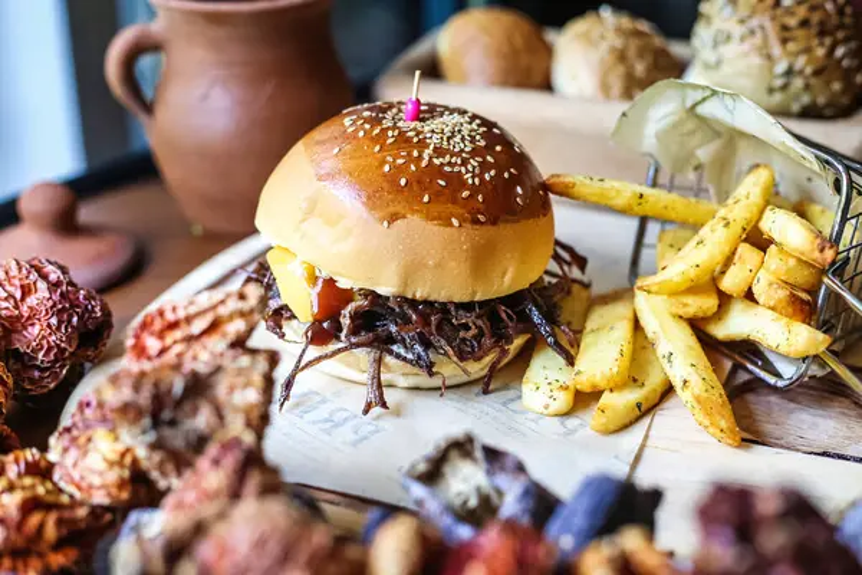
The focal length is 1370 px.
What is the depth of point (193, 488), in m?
0.345
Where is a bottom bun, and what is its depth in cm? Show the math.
Location: (391, 365)
Endpoints: (273, 337), (515, 357)
Span in pixels = √((515 - 273)² + (357 - 337)²) = 243 px
Real span ≈ 8.6 cm
Depth = focal length · real span / span in pixels = 1370 · 8.6 / 243 = 48.5 cm
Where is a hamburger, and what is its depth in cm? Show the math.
Location: (411, 249)
Endpoints: (256, 223), (575, 281)
Span in pixels = √((575 - 256)² + (281 - 223)²) = 324 px
Real span ≈ 11.3 cm
Depth = focal length · real span / span in pixels = 1370 · 11.3 / 324 = 47.8 cm
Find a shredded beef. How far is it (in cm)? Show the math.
Location: (433, 325)
Endpoints: (275, 334), (579, 282)
Span in pixels = √((579 - 275)² + (334 - 282)²) = 308 px
Real span ≈ 10.8 cm
Depth = focal length · real span / span in pixels = 1370 · 10.8 / 308 = 48.0 cm
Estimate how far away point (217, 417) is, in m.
0.357
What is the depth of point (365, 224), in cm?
46.2
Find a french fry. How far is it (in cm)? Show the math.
Location: (632, 199)
Endpoints: (545, 180), (714, 214)
Span in pixels = √((714 - 545)² + (214 - 180)²) = 172 px
Real span ≈ 6.4 cm
Depth = focal length · real span / span in pixels = 1370 · 6.4 / 172 = 51.0 cm
